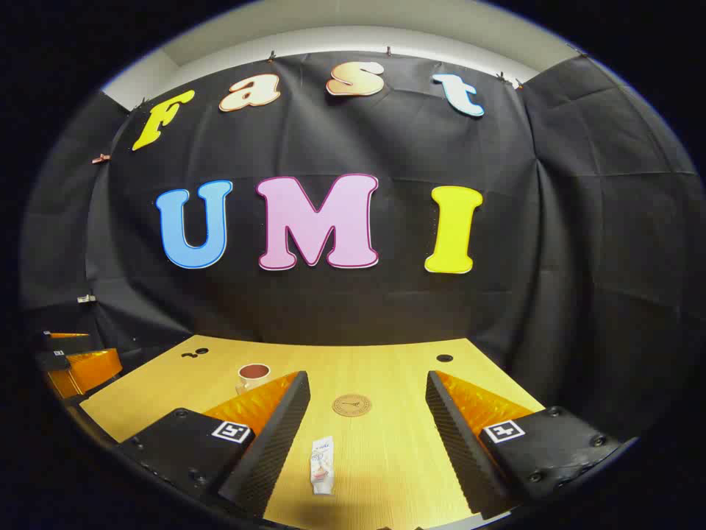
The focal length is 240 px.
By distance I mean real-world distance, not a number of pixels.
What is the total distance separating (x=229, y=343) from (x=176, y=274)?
0.354 metres

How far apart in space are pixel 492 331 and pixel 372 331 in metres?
0.477

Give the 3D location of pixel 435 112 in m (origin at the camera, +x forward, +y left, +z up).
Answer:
(0.623, -0.278, 0.600)

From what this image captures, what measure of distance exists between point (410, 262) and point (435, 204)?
0.736ft

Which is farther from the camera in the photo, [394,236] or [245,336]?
[245,336]

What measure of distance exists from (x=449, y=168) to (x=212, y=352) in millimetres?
1072

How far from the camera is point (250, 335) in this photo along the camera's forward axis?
0.782m

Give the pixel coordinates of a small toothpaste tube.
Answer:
[321, 463]

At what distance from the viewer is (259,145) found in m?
0.629

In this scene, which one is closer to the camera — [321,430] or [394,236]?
[321,430]

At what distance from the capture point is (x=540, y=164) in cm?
64.0

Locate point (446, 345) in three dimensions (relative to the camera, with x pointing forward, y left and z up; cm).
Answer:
(75.2, -33.1, -32.4)

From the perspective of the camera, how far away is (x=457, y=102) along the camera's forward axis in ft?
2.018

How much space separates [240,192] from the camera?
653 mm

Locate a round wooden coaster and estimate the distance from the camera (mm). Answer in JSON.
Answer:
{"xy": [351, 404], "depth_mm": 446}

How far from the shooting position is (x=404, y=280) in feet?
2.418

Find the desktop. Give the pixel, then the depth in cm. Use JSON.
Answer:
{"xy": [389, 368], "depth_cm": 61.9}

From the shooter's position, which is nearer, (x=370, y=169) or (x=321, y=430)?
(x=321, y=430)

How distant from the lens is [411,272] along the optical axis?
2.399ft

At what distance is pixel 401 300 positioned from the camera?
0.753 meters

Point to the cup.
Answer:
[253,376]
